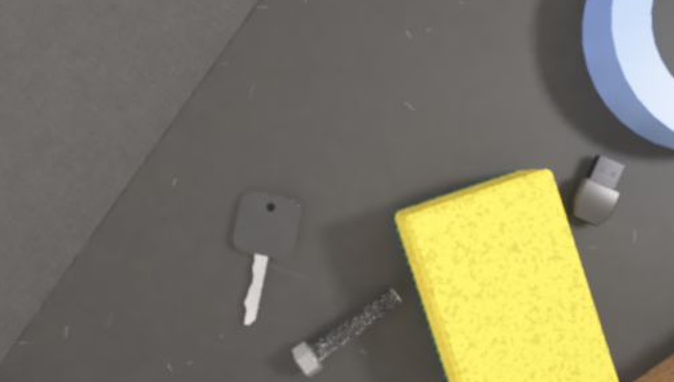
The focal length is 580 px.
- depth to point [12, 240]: 32.9 inches
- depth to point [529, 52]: 10.3 inches
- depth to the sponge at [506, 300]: 9.0 inches
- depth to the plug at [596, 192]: 10.1 inches
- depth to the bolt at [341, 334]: 9.8 inches
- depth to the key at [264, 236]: 9.9 inches
